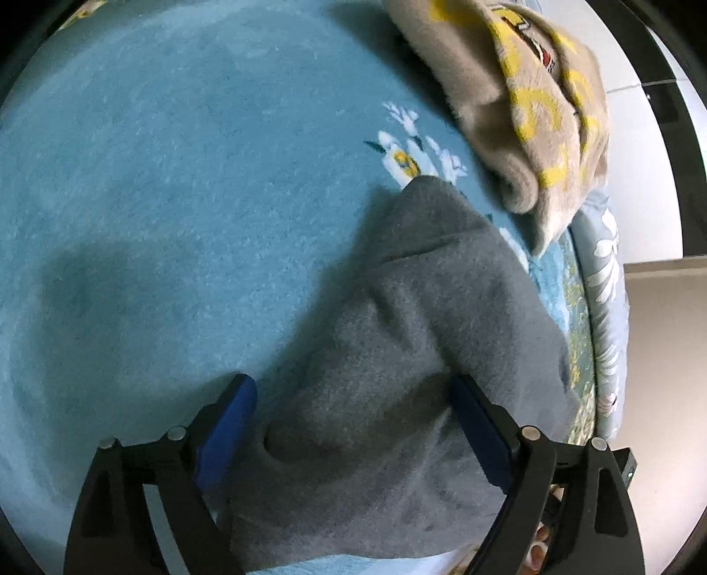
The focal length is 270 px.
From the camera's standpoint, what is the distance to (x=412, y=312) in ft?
0.374

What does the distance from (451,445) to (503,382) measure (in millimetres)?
38

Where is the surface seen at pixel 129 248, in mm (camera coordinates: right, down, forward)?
(-78, -19, 70)

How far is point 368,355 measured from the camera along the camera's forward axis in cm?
10.7

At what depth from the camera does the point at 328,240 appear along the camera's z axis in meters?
0.112

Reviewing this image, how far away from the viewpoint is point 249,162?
0.094 meters

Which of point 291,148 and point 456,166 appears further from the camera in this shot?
point 456,166

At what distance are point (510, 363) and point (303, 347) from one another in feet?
0.299

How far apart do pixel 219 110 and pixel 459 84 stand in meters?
0.181

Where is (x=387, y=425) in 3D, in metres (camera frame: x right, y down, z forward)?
(0.014, 0.049, 0.101)

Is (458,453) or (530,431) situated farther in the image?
(458,453)

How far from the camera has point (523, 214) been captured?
22.3 cm

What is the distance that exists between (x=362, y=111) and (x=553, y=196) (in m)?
0.197

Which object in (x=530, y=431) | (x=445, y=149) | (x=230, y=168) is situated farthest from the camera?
(x=445, y=149)

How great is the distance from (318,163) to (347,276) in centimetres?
5.4

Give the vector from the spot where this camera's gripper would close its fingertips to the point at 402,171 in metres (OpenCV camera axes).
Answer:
(0.029, -0.110, 0.009)

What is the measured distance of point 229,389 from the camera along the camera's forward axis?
0.277 ft

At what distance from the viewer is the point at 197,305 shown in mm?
84

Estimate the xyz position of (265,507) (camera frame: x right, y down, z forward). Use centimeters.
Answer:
(-3.4, 8.0, 8.1)

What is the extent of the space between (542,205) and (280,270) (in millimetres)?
233

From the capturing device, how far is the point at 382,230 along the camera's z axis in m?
0.126

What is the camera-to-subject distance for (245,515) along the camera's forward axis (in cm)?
7.9

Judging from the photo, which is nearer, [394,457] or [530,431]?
[530,431]

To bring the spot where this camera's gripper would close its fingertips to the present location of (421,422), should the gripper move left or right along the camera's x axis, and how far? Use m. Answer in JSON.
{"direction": "right", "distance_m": 0.030}

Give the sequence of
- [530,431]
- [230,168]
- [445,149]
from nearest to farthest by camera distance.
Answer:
[530,431], [230,168], [445,149]

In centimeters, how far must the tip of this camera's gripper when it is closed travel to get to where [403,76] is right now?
21.0

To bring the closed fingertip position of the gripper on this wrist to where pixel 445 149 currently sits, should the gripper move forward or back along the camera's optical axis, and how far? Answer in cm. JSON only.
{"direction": "forward", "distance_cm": 3.4}
